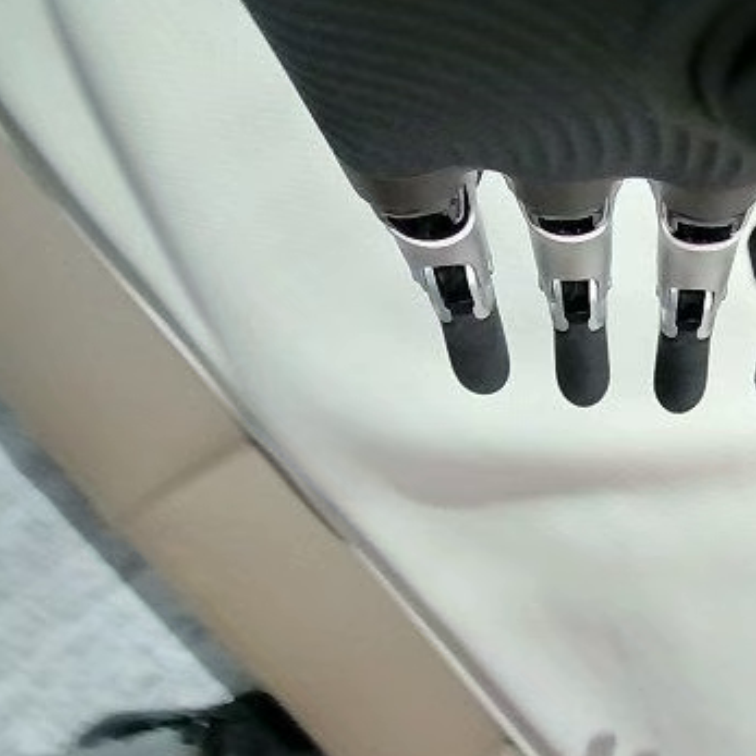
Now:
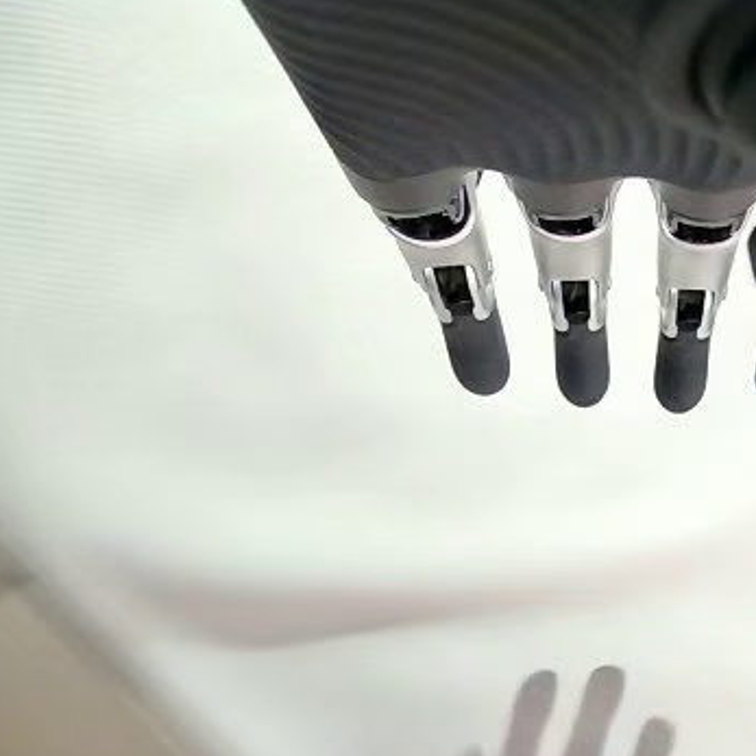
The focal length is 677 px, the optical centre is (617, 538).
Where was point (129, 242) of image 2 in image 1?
hidden
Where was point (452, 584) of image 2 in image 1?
[628, 456]
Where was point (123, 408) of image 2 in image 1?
[340, 290]
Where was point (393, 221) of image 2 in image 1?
on the gripper
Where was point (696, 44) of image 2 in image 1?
on the gripper
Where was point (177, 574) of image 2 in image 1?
[389, 441]
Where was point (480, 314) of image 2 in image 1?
on the gripper
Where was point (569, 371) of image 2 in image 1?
on the gripper
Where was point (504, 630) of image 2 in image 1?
[674, 499]
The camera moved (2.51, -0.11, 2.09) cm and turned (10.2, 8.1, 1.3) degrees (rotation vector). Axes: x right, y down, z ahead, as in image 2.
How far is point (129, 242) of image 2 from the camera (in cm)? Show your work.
Match in image 1: hidden, so can't triangulate
Estimated depth ≈ 22.4 cm
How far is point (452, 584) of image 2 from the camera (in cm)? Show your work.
Match in image 1: (628, 456)
Lens distortion: small
With the camera's turn undone = (628, 456) rotated by (-10.2, -8.1, -1.3) degrees = (531, 578)
Parallax in x = 531 − 452 = 79 px
Pixels from centre = 531 − 617 = -86 px
Depth = (focal length × move right − pixels from centre × move ahead) / parallax = (677 × 2.51 − (-86) × 2.09) / 79 = (1699.27 − (-179.74)) / 79 = 1879.01 / 79 = 23.8 cm
